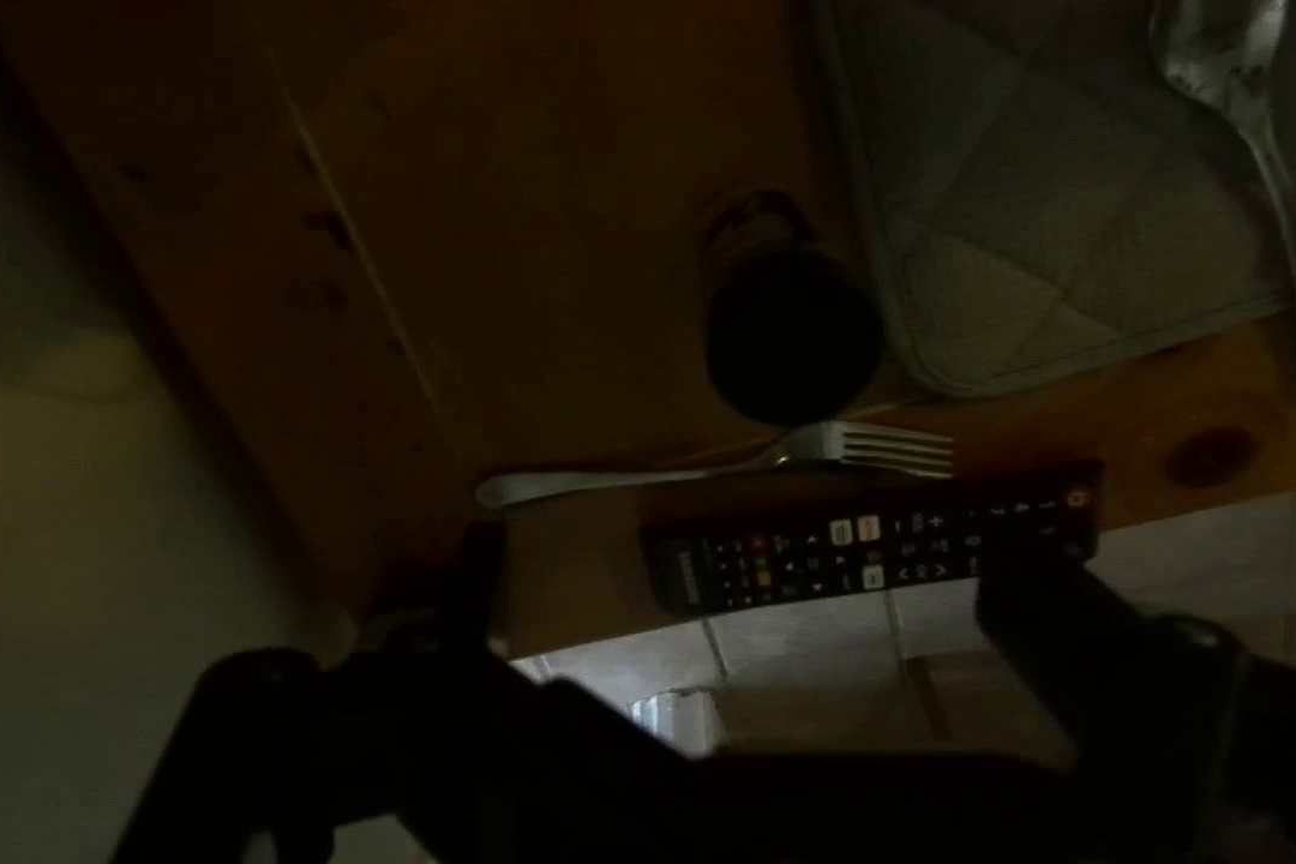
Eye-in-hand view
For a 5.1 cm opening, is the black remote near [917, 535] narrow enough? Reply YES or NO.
YES

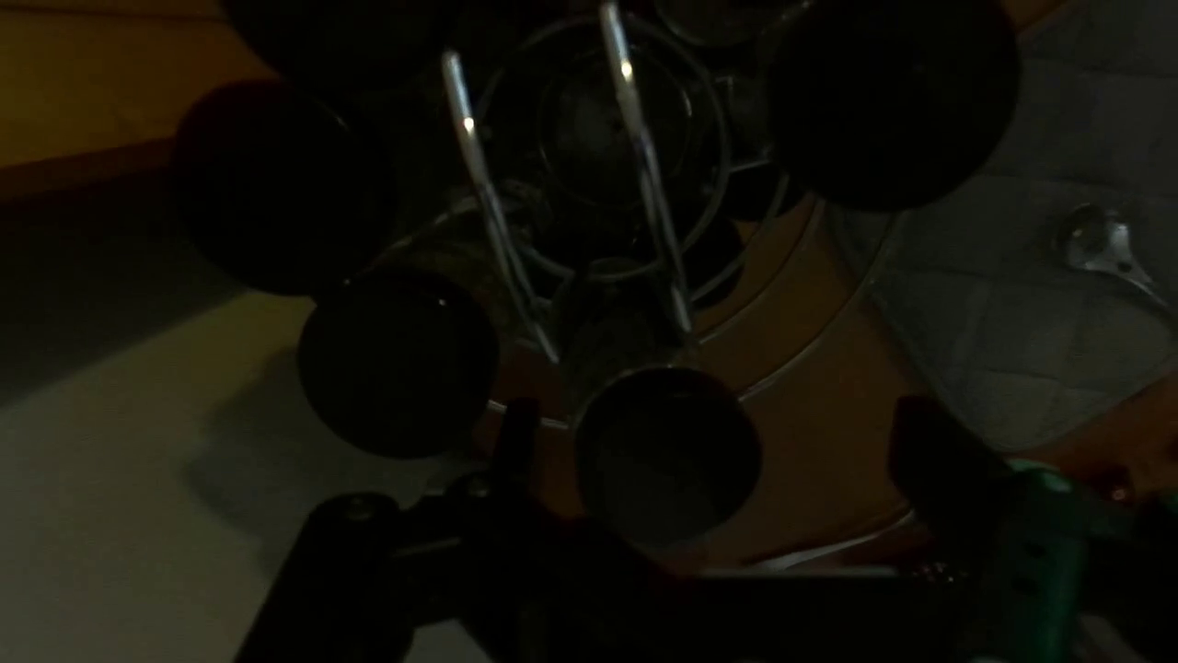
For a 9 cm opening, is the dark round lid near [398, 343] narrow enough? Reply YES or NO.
YES

